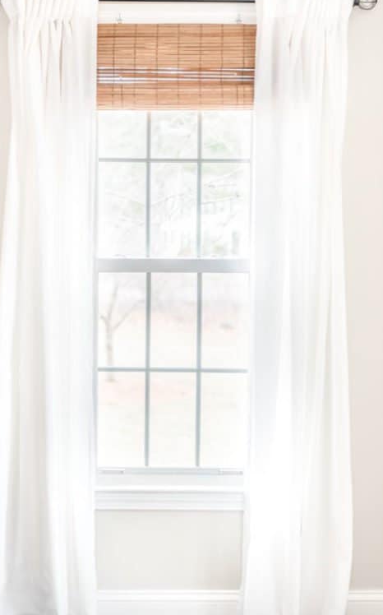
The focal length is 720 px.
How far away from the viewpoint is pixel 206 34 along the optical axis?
2.64 m

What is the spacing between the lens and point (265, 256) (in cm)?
261

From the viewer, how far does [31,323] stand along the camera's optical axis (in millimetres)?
2596

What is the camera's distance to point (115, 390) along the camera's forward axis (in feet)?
9.34

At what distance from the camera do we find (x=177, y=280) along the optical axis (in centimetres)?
282

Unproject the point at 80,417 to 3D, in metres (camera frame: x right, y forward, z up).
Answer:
(-0.41, 2.60, -0.40)

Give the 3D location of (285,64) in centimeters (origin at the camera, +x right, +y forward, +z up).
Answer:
(33, 258, 87)

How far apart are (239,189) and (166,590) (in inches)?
62.9

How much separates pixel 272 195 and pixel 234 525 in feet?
4.20

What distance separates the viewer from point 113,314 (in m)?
2.83

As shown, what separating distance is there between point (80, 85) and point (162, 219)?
583 mm

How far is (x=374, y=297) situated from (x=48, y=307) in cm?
124

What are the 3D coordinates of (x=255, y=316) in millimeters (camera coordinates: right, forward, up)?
(233, 2631, -35)

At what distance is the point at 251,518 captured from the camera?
2.63 metres

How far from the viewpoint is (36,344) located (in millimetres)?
2605

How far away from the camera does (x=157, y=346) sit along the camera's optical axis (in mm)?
2845

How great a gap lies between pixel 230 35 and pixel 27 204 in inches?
38.0

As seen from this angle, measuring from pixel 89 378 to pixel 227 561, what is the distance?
0.92m
